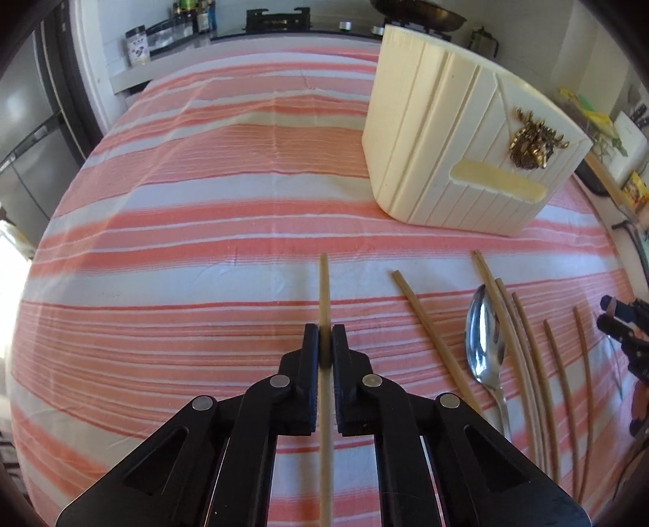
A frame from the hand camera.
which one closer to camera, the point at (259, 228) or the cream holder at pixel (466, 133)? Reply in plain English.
The nearer one is the cream holder at pixel (466, 133).
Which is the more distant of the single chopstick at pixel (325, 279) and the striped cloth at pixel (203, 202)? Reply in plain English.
the striped cloth
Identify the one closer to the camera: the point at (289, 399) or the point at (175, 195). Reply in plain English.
Looks like the point at (289, 399).
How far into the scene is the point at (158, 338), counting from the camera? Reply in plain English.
Roughly 11.8 cm from the viewpoint.
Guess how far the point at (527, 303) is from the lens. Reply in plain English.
Estimated at 14.8 cm.
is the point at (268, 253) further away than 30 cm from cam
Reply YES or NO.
NO.
